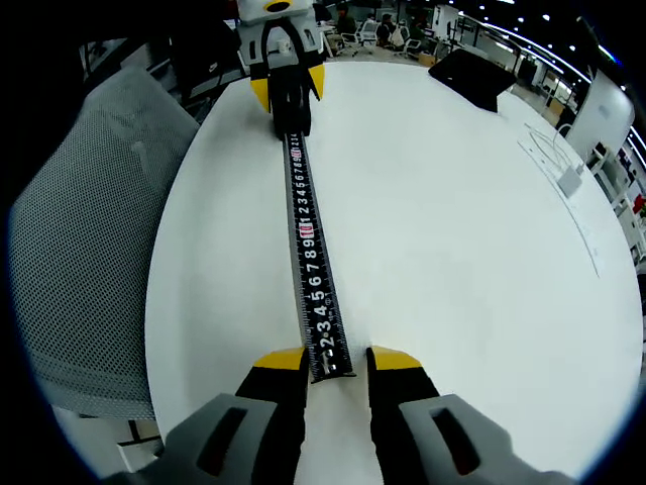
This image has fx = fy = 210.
- depth of the blade located at column 305, row 244
[A] 15 centimeters
[B] 26 centimeters
- A
- Is the point at column 358, row 386 more remote from the camera than the point at column 252, row 266?
[A] No
[B] Yes
- A
- Which is closest to the camera between the point at column 288, row 202 and the point at column 200, row 324?
[A] the point at column 200, row 324
[B] the point at column 288, row 202
- A
- Between the point at column 225, row 230 and the point at column 200, row 324, how far is it?
[A] 3 centimeters
[B] 5 centimeters
[C] 8 centimeters
- C
- Quick check: how far is the point at column 432, row 195 from the blade located at column 305, row 244?
[A] 22 centimeters
[B] 13 centimeters
- B
- distance the point at column 358, row 386 and the point at column 256, row 193
[A] 33 centimeters
[B] 18 centimeters
- B
